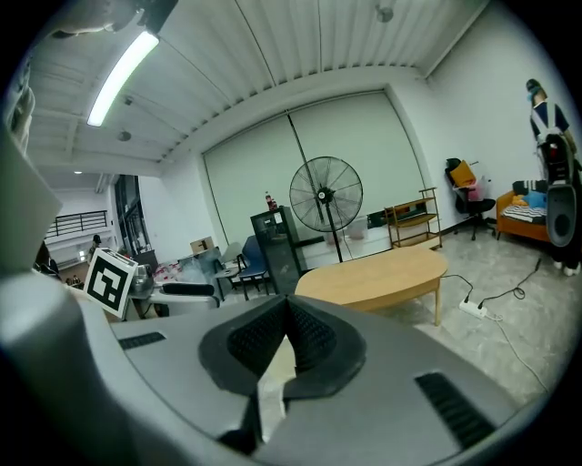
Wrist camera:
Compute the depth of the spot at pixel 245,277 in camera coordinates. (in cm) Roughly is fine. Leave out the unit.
156
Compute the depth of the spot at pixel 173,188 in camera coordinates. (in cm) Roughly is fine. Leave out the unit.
227
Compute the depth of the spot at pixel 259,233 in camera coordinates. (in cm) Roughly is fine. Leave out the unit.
147
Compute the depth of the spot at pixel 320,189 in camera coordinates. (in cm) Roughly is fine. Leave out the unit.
139
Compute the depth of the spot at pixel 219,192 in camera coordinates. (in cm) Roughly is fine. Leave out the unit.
230
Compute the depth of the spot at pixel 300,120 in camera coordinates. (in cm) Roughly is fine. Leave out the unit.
182
